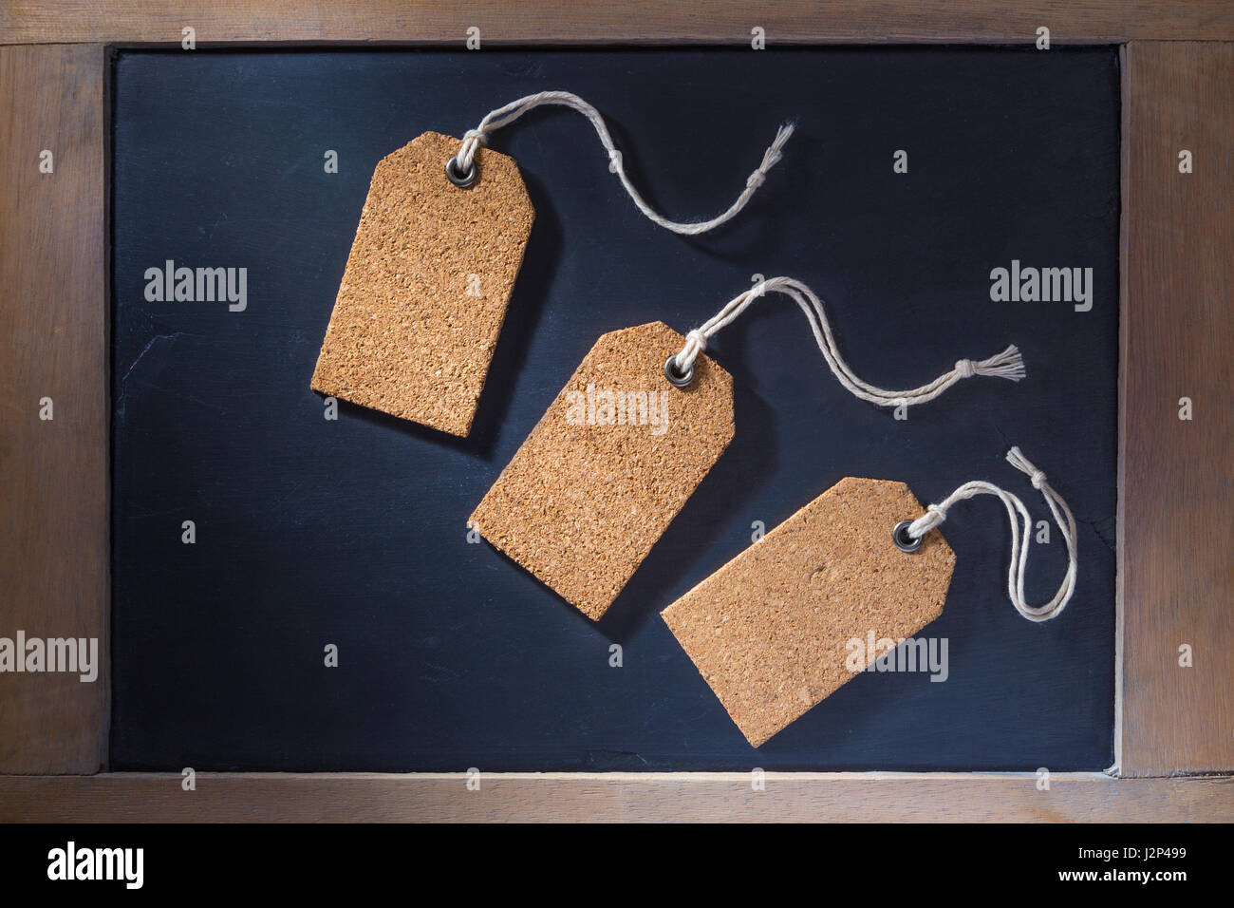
1. What would the rectangular cork tag at (427, 286) measure tip to tip (inches)? Digits only.
2.9
2. How wide is the rectangular cork tag at (427, 286) from the gripper's point of view (inches)? Digits only.
1.7
3. Along the viewing direction, how far away is the rectangular cork tag at (427, 286) (inches)? Digits only.
9.5
